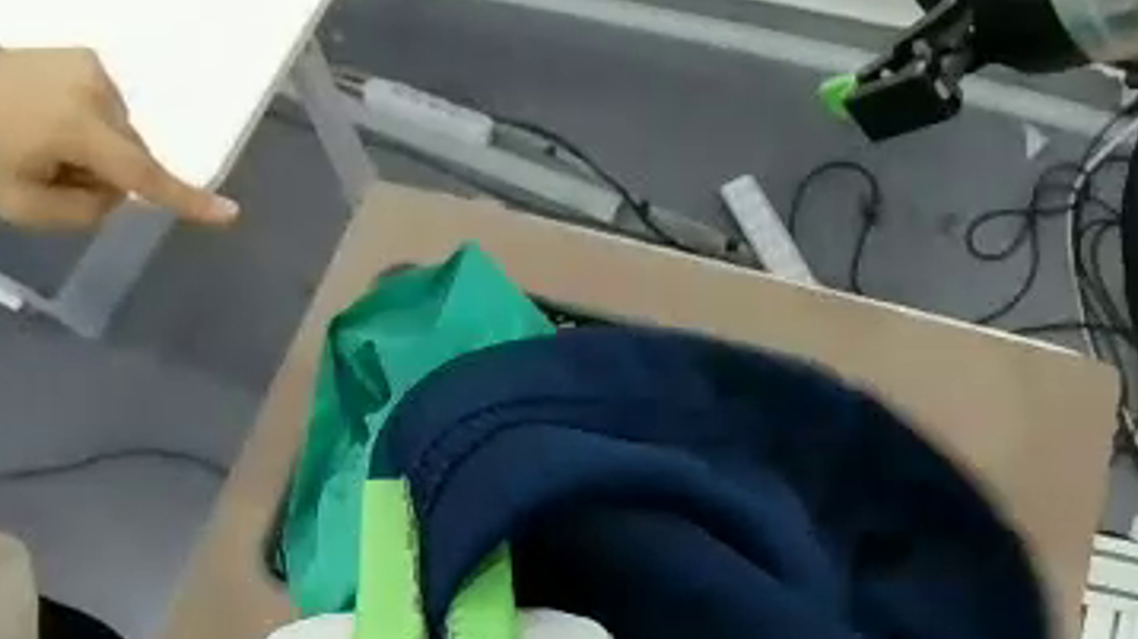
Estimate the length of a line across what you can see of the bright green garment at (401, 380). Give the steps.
True size ≈ 20.8 cm
Opposite edges: (284, 542), (490, 260)
Size in the image = √((490 − 284)² + (542 − 260)²) = 349 px
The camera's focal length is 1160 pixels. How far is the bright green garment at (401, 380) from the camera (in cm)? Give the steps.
Depth = focal length × true size / size in the image = 1160 × 20.8 / 349 = 69.1 cm
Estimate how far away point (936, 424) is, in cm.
74.9
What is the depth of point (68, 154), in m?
0.595
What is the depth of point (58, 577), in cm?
172.3
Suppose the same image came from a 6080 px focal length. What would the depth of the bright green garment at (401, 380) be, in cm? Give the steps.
Depth = focal length × true size / size in the image = 6080 × 20.8 / 349 = 362.4 cm
